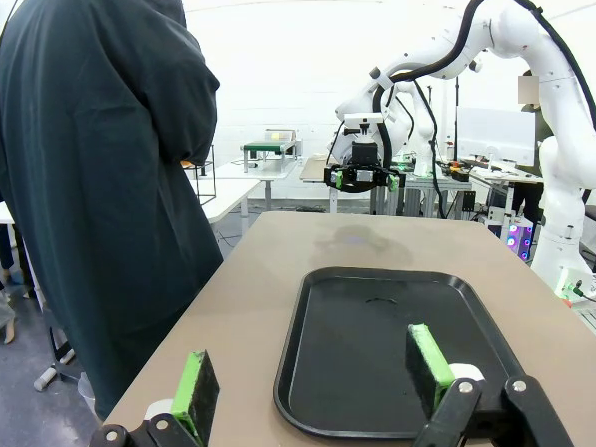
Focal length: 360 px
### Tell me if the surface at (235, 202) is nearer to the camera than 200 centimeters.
yep

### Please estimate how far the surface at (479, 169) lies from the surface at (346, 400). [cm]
Around 248.9 centimeters, point to point.

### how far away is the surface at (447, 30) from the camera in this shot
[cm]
I'd say 61.9 centimeters.

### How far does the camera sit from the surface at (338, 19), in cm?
Estimated at 337.6 centimeters.

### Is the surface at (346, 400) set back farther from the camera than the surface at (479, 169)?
nope

